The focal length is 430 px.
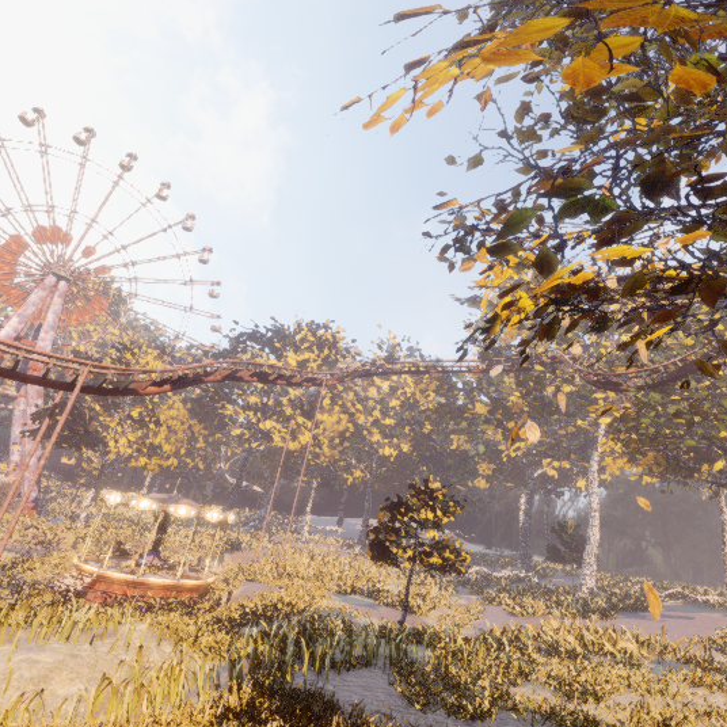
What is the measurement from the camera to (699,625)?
976 inches

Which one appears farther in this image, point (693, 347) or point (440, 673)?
point (693, 347)

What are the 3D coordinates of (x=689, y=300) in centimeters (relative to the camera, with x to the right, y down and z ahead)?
(444, -87, 558)

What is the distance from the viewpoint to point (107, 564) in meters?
24.6

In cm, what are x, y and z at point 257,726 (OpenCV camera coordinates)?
(-189, 656, 842)

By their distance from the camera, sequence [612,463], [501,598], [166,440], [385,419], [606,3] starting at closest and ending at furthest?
[606,3]
[501,598]
[612,463]
[166,440]
[385,419]

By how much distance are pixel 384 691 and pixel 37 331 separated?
202 feet

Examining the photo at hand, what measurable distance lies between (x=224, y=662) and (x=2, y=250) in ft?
186

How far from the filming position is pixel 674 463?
2667 cm

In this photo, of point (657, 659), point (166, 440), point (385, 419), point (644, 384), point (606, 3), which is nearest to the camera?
point (606, 3)

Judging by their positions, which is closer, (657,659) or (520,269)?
(520,269)

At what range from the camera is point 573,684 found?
11.9 m

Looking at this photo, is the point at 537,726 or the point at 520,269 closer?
the point at 520,269

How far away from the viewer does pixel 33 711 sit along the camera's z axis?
11.3 meters

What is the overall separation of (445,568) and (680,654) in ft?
35.7

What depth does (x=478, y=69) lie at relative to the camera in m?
5.23

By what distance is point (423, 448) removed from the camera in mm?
65980

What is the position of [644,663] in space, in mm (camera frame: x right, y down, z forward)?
(9899, 10456, 15200)

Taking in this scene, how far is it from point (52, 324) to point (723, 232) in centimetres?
6354

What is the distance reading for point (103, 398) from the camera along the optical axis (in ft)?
155

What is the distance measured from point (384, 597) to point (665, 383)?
2311cm

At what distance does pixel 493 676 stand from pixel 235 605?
699 inches

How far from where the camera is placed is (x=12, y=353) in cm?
1738
